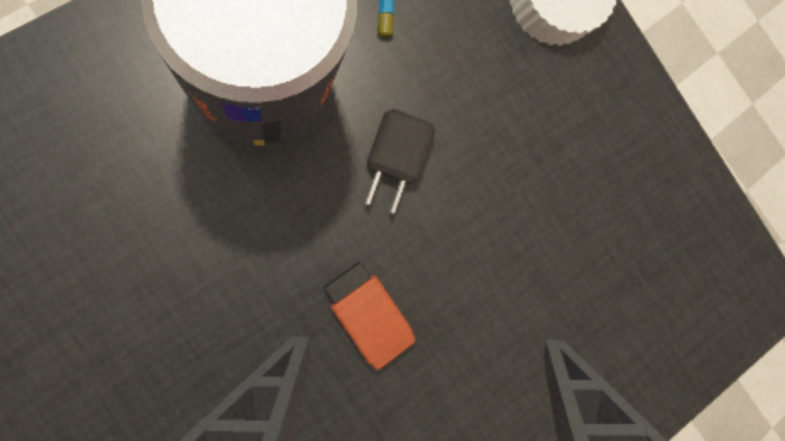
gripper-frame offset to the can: left 0.055 m / up 0.064 m / forward 0.076 m
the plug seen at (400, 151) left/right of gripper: left
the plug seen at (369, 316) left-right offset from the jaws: left 0.028 m
